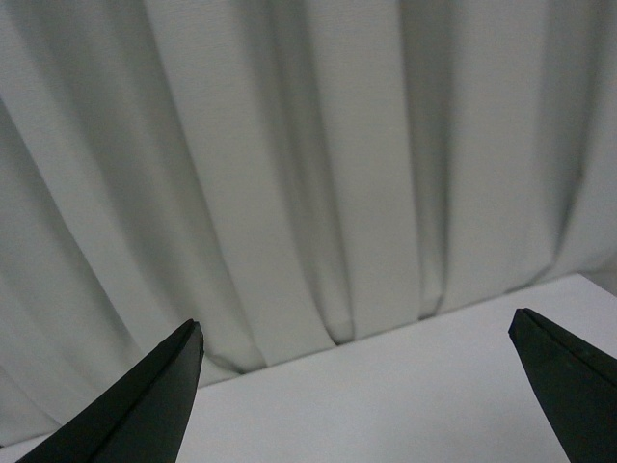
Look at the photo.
nearest pick (the surface at (479,47), the surface at (514,242)) - the surface at (479,47)
depth of the surface at (97,301) - 40.6 cm
the surface at (334,77) observed depth - 31.5 cm
the surface at (169,266) distance from lens - 39.8 cm
